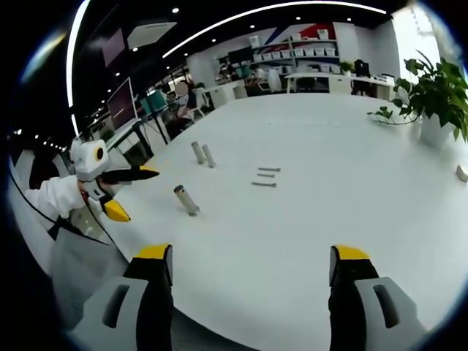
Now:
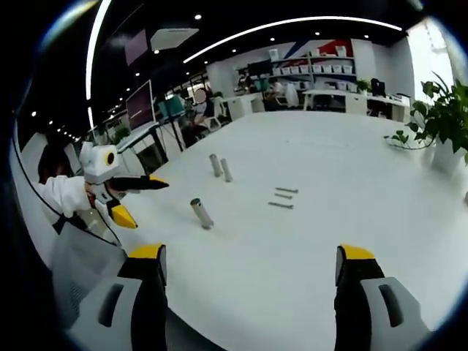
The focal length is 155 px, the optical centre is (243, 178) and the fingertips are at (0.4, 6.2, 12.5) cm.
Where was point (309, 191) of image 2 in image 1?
[292, 171]
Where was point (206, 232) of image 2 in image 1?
[193, 219]
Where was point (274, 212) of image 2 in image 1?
[257, 192]
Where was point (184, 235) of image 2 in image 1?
[172, 224]
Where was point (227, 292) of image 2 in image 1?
[217, 276]
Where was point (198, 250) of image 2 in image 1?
[186, 237]
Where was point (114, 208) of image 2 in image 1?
[107, 204]
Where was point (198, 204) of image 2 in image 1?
[181, 190]
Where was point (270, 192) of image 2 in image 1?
[253, 173]
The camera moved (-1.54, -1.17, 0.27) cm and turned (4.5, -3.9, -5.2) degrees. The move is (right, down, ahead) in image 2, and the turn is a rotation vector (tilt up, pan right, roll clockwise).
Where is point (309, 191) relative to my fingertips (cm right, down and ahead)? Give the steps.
In image 1: (292, 171)
Lens distortion: small
Corrected for the turn = (292, 171) rotated by (-4.5, 3.9, 5.2) degrees = (304, 188)
Disparity in x = 304 - 309 = -5 px, too small to triangulate
Estimated depth ≈ 30.9 cm
Right of the camera ≈ 14.1 cm
Down from the camera ≈ 2.9 cm
Offset = (right, down, depth) - fingertips = (14.1, 2.9, 30.9) - (0.4, 6.2, 12.5) = (13.7, -3.3, 18.4) cm
Would closing now pinch that exact spot? no
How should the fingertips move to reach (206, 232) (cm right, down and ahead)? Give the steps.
In image 1: (193, 219)
Lens distortion: small
Corrected for the turn = (193, 219) rotated by (-4.5, 3.9, 5.2) degrees = (199, 227)
Disparity in x = 199 - 206 = -7 px, too small to triangulate
Estimated depth ≈ 27.5 cm
Right of the camera ≈ -7.1 cm
Down from the camera ≈ 10.3 cm
Offset = (right, down, depth) - fingertips = (-7.1, 10.3, 27.5) - (0.4, 6.2, 12.5) = (-7.5, 4.1, 15.0) cm
Would closing now pinch that exact spot? no
